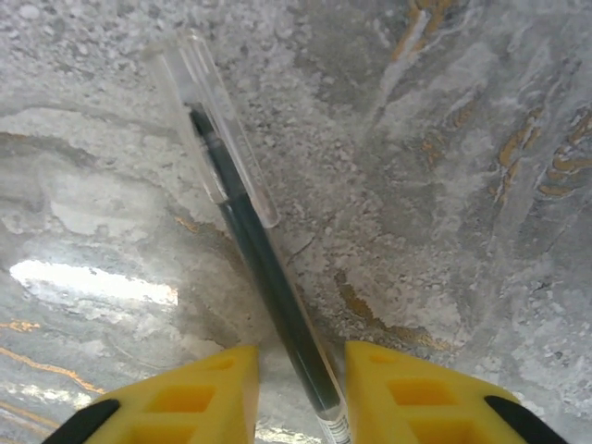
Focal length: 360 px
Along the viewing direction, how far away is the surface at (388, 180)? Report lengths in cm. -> 8.0 cm
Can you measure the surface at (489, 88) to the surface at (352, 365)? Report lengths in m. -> 0.066 m
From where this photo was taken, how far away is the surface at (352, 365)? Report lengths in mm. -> 79 mm
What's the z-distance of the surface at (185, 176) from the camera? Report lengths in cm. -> 7.8 cm
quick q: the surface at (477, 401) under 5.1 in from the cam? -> Yes
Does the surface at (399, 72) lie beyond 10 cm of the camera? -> No
